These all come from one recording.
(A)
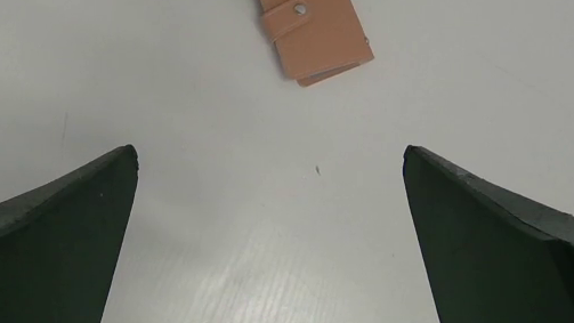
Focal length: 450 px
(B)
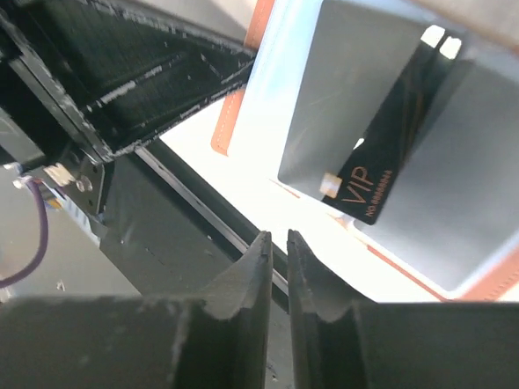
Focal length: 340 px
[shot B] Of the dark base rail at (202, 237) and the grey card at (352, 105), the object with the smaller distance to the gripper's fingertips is the grey card.
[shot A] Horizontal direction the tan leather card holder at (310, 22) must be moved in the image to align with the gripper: left.
